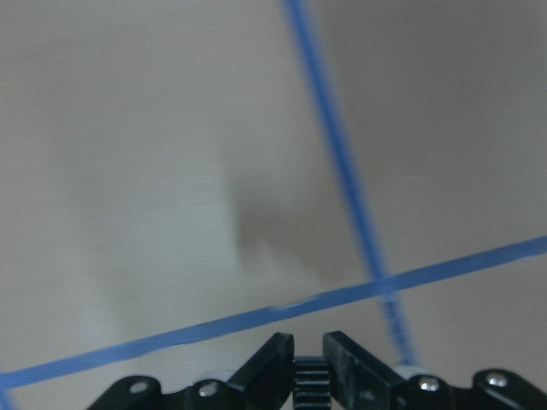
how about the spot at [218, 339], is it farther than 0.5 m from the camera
no
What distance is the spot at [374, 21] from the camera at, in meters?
0.211
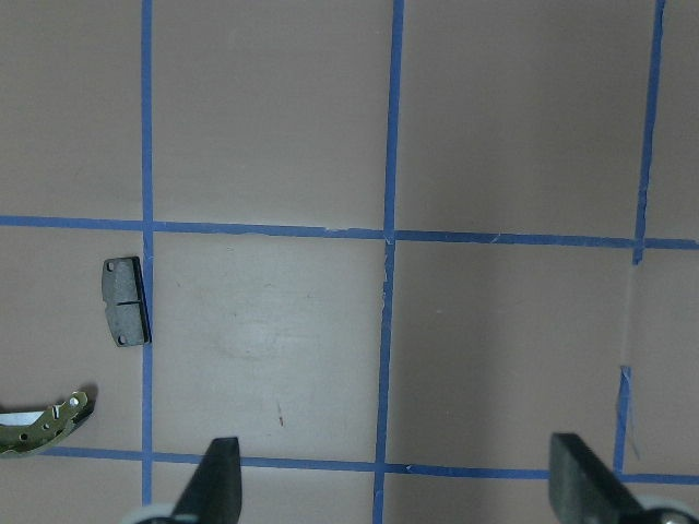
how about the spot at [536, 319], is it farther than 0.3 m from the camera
yes
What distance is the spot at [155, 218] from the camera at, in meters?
0.500
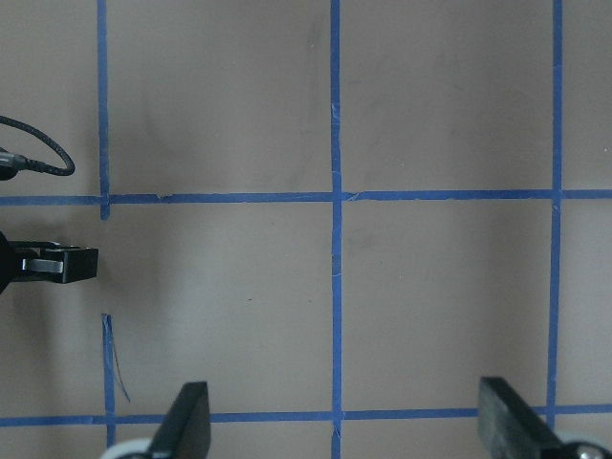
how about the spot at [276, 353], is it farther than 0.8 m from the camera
no
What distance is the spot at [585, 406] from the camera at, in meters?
0.495
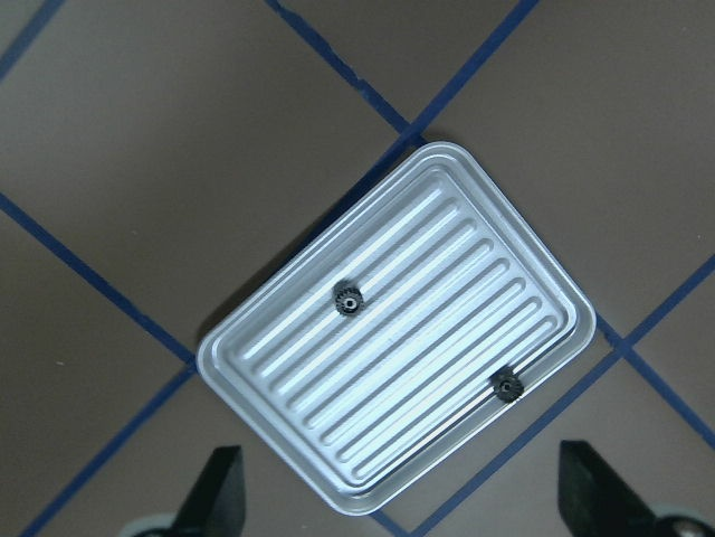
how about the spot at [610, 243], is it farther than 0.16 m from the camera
yes
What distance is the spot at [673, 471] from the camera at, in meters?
0.433
